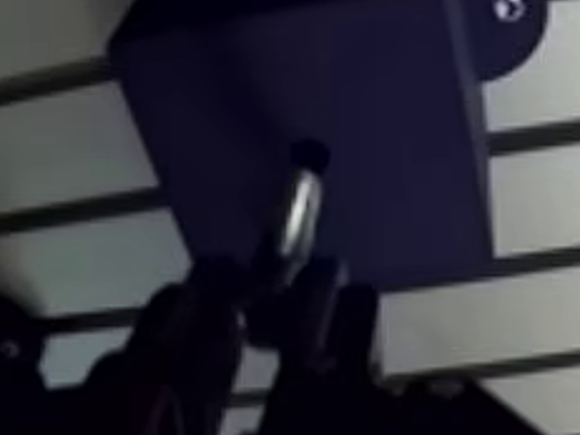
How far back is the point at 543,101 relative to the point at 184,31, as seen by the camera?
1) 0.08 metres
2) 0.05 metres
1
How far back is the point at 99,265 relative to the point at 38,66, as seen by the camera?
1) 0.10 metres
2) 0.05 metres
3) 0.07 metres
2
Give me the depth of the point at 53,159.
1) 0.32 metres
2) 0.17 metres
1
How far is the point at 53,227 from me, looking through this camera?
1) 0.50 metres
2) 0.34 metres
2
